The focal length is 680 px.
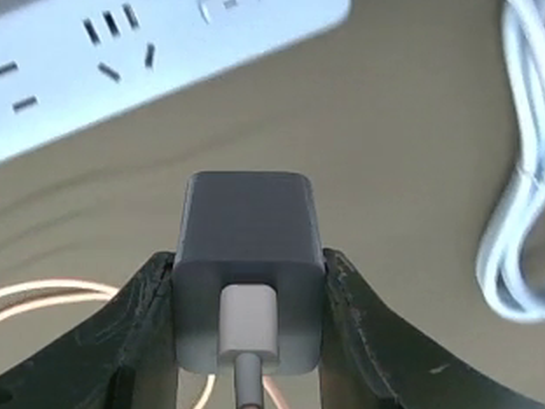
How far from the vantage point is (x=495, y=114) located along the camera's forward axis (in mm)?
296

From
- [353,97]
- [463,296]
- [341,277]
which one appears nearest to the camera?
[341,277]

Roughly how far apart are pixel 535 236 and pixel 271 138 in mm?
148

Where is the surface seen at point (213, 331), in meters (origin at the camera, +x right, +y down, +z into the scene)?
(-0.011, 0.024, 0.132)

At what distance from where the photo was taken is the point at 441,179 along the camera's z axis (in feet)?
1.013

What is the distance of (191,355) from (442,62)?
0.605ft

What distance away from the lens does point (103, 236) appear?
0.278 m

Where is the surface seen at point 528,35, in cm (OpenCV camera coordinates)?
(9.0, -6.0, 24.2)

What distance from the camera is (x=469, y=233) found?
1.091 feet

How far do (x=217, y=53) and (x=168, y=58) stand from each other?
0.016 m

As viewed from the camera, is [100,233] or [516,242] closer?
[100,233]

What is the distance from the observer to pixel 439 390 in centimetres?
7.6

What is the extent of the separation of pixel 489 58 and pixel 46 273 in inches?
7.98

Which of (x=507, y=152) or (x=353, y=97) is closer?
(x=353, y=97)

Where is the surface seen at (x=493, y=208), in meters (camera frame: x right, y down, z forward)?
(0.105, 0.002, 0.328)

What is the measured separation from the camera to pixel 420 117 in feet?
0.941

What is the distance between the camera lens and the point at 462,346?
0.381m

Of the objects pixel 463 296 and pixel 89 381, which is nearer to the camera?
pixel 89 381

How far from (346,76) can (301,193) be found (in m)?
0.129

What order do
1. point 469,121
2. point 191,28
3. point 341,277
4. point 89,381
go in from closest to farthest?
1. point 89,381
2. point 341,277
3. point 191,28
4. point 469,121

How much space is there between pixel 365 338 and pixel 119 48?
0.474ft

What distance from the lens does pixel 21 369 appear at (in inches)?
3.26

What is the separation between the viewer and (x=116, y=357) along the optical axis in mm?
88
